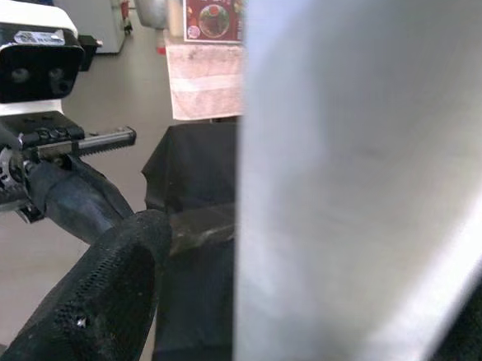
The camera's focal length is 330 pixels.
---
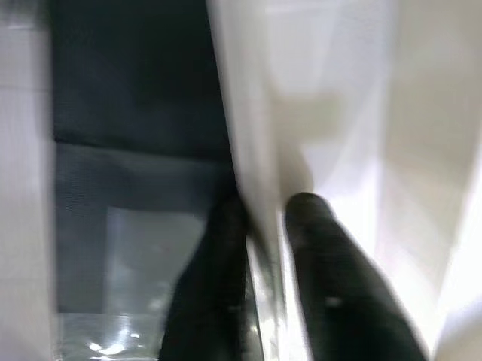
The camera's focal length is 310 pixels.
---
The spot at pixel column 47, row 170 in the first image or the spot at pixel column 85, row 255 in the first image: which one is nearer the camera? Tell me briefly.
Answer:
Looks like the spot at pixel column 85, row 255 in the first image.
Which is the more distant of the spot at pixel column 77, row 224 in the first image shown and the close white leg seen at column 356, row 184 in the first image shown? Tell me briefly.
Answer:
The spot at pixel column 77, row 224 in the first image shown is farther.
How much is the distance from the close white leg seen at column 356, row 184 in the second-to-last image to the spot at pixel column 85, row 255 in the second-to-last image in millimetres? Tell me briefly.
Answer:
Estimated: 60mm.
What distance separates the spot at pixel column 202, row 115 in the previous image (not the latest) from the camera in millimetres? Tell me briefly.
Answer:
The depth is 868mm.
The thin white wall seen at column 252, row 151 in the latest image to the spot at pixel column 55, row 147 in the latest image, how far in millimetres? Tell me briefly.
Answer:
Just about 56mm.
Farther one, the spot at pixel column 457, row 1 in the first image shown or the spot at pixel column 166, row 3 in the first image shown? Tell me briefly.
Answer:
It would be the spot at pixel column 166, row 3 in the first image shown.
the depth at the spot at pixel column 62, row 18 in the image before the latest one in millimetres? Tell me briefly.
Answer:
It's 175mm away.
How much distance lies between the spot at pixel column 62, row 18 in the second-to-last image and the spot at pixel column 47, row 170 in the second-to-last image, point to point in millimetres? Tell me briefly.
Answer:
I'd say 80mm.
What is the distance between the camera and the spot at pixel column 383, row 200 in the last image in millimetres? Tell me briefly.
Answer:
Around 113mm.
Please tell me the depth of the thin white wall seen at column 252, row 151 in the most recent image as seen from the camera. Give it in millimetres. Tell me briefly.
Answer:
It's 91mm away.
